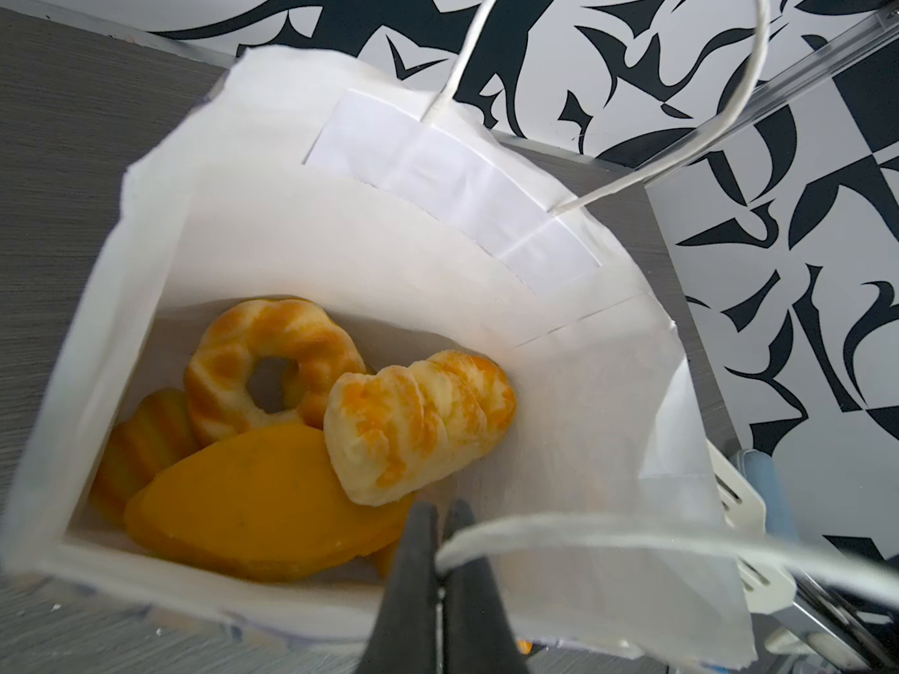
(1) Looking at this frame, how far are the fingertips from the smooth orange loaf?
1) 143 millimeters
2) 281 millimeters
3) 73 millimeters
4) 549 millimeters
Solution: 1) 143 millimeters
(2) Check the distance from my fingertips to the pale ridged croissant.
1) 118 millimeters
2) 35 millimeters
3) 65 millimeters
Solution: 1) 118 millimeters
